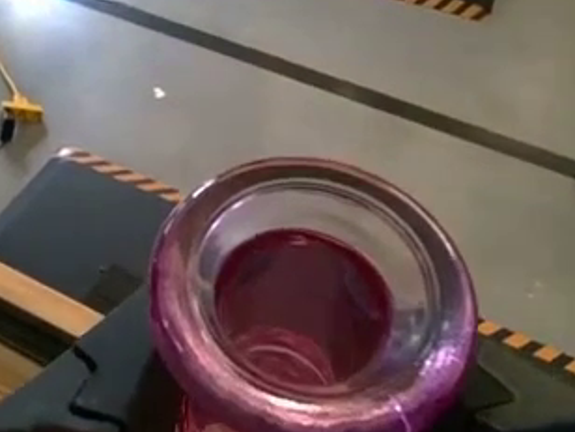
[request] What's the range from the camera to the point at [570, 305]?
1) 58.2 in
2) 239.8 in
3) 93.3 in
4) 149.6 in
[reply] 1
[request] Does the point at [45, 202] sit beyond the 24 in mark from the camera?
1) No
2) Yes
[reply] 2
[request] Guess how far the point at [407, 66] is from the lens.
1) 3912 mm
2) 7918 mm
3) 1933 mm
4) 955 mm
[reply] 3
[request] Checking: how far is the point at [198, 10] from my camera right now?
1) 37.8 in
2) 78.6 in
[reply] 2
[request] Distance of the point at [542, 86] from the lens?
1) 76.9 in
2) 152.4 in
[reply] 1
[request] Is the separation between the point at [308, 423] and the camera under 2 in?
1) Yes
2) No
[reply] 2
